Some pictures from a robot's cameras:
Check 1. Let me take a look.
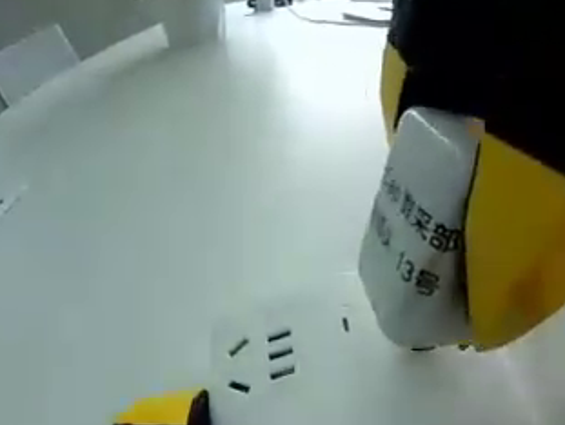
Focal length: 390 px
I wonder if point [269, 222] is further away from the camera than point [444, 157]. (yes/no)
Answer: Yes
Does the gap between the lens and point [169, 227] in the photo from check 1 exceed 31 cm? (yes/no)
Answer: No
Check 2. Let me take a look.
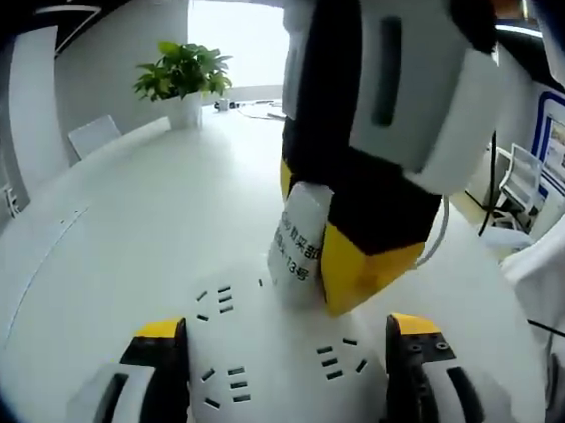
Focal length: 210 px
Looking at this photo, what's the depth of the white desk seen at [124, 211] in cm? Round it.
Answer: 23 cm
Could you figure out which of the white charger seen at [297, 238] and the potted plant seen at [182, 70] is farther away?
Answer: The potted plant
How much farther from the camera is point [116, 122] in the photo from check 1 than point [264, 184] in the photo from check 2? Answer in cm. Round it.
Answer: 14 cm
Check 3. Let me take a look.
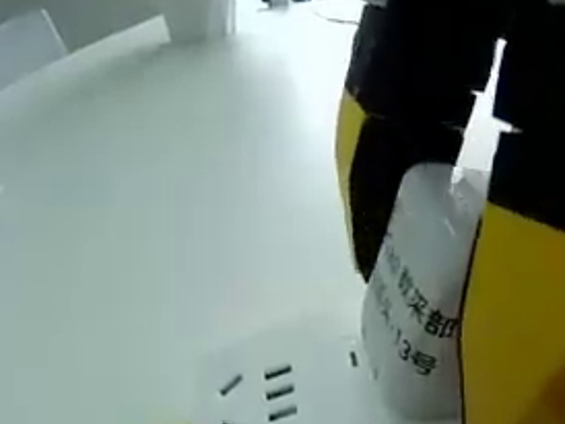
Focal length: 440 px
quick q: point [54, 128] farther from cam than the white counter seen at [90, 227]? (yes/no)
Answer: Yes
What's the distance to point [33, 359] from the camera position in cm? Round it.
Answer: 17 cm
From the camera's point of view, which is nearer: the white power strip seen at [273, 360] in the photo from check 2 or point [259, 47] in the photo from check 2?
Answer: The white power strip seen at [273, 360] in the photo from check 2
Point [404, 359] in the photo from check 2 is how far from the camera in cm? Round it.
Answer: 6 cm
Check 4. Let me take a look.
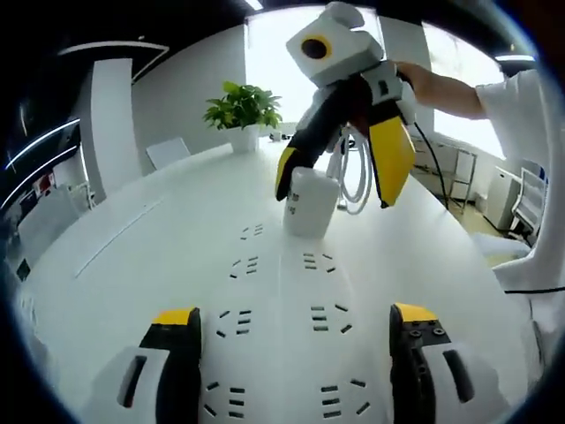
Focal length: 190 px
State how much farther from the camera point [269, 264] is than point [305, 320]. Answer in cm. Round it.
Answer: 4 cm
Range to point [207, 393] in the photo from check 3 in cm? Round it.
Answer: 11 cm
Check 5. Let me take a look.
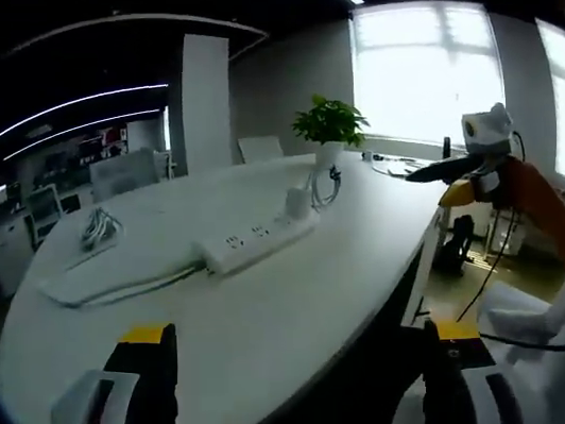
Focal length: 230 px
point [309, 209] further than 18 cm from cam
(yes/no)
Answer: Yes
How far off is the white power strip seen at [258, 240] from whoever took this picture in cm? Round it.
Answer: 32 cm
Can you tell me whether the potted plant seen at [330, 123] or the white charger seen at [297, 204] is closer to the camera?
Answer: The white charger
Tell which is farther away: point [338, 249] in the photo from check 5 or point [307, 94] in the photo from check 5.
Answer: Point [307, 94] in the photo from check 5
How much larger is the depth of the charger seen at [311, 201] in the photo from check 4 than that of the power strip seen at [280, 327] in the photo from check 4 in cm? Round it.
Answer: 4 cm
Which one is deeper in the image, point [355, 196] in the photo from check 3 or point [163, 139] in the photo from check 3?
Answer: Point [163, 139] in the photo from check 3
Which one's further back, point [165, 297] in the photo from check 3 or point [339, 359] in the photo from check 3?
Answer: Point [165, 297] in the photo from check 3
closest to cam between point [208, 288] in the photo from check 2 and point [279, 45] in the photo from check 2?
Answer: Point [208, 288] in the photo from check 2
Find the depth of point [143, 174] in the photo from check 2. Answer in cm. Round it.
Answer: 32 cm
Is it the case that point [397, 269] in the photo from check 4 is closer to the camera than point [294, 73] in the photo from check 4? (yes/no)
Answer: Yes
